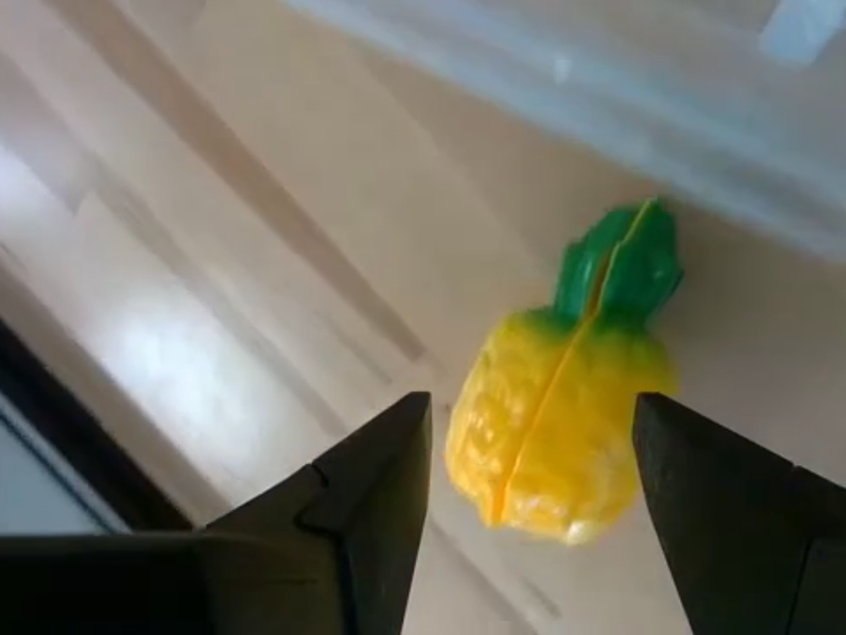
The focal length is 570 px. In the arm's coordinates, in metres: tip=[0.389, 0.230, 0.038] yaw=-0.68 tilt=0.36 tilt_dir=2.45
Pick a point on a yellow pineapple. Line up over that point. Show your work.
Yellow pineapple: at (563, 410)
Spot straight below the gripper: (551, 411)
Gap right in the picture ~ 0.002 m
Gap up in the picture ~ -0.001 m
Picture right, in the arm's axes = (cos(yaw), sin(yaw)) = (cos(-0.68), sin(-0.68)) = (0.778, -0.629)
Picture up, in the arm's axes = (-sin(yaw), cos(yaw)) = (0.629, 0.778)
Move = gap right * picture right + gap up * picture up = 0.002 * (0.778, -0.629) + (-0.001) * (0.629, 0.778) = (0.001, -0.002) m
Target = tip + move = (0.389, 0.230) + (0.001, -0.002) = (0.390, 0.228) m
Distance to move = sqrt(0.001**2 + (-0.002)**2) = 0.002 m
Lined up to begin with (within 0.02 m)? 0.002 < 0.02, so yes
